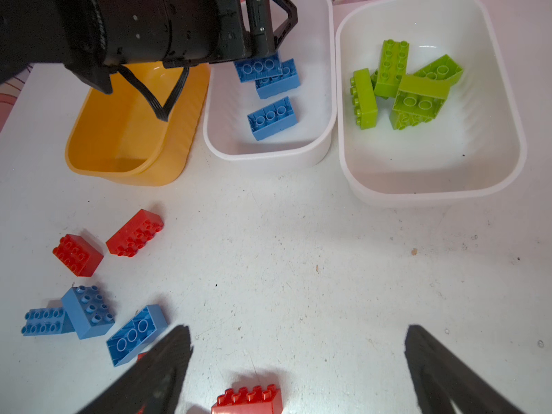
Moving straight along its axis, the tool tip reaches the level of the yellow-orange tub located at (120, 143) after 33.9 cm.
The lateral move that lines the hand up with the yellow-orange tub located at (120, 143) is 29.2 cm left.
